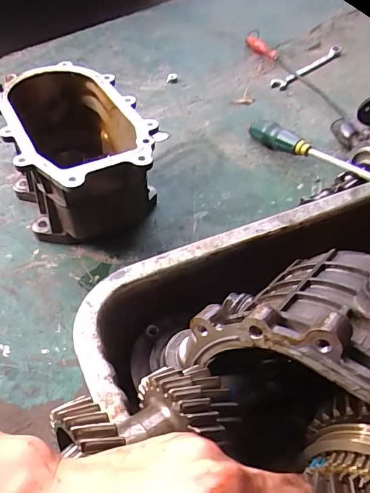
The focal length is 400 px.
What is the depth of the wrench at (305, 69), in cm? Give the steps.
Edge pixels: (271, 88), (341, 50)
Physical size parallel to the image plane ~ 17.0 cm
Size in the image = sqrt((341 - 271)**2 + (88 - 50)**2) = 80 px
Distance from the camera = focal length * physical size / size in the image = 400 * 17.0 / 80 = 85.0 cm
